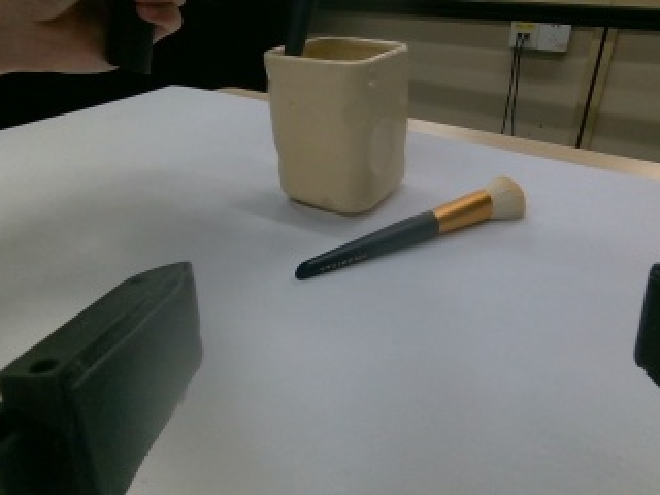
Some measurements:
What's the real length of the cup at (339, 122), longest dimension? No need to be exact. 0.14 metres
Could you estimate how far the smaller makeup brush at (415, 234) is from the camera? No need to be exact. 0.29 metres
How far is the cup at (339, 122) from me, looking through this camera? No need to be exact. 0.29 metres
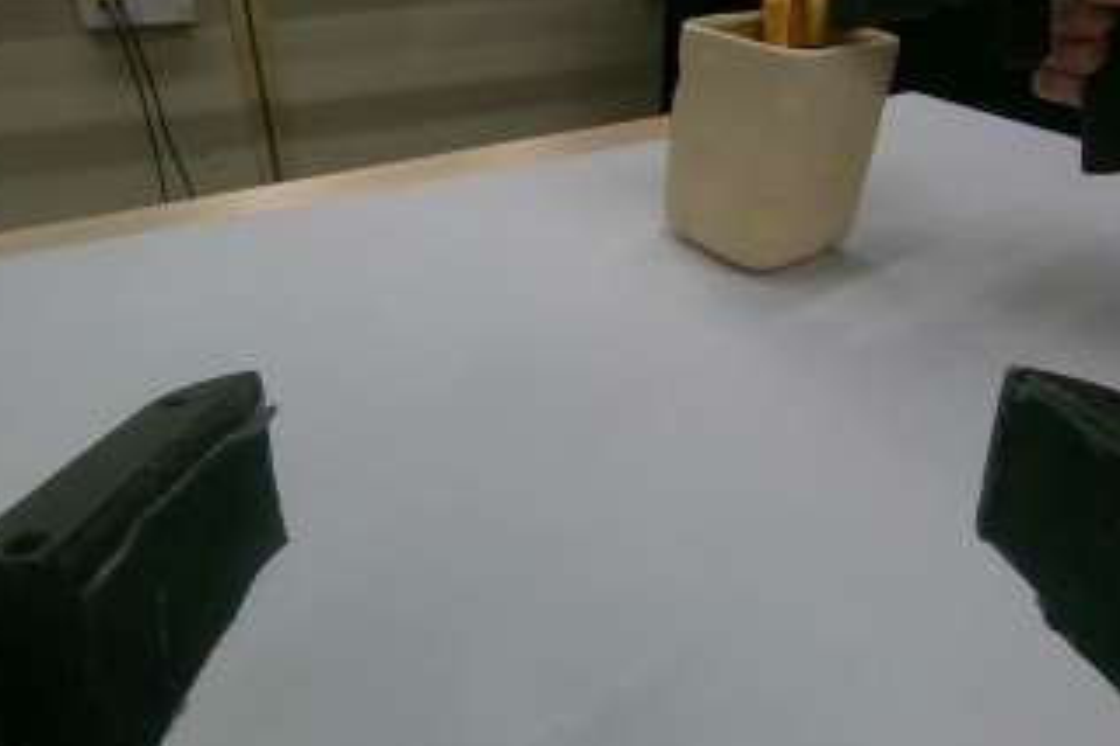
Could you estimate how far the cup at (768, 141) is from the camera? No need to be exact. 0.34 metres
